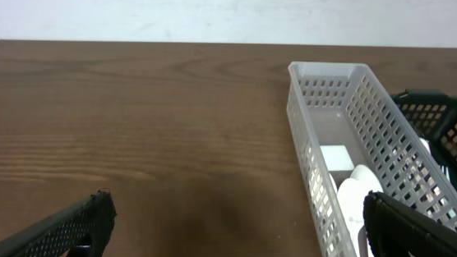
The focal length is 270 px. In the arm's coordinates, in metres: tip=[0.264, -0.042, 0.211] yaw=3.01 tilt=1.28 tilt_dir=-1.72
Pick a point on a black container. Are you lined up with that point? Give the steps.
Black container: at (449, 122)
Going straight down, the gripper lands: below the image
Gap right in the image ≈ 0.322 m
Gap up in the image ≈ 0.226 m
Image right, in the arm's axes = (cos(yaw), sin(yaw)) = (cos(3.01), sin(3.01)) = (-0.991, 0.131)
Image up, in the arm's axes = (-sin(yaw), cos(yaw)) = (-0.131, -0.991)
Move = gap right × image right + gap up × image up = 0.322 × (-0.991, 0.131) + 0.226 × (-0.131, -0.991) = (-0.349, -0.182) m
Goal = tip + move = (0.264, -0.042) + (-0.349, -0.182) = (-0.085, -0.224) m
Length of the move = √((-0.349)² + (-0.182)²) = 0.394 m
Lined up (within 0.02 m)? 0.394 ≥ 0.02, so no
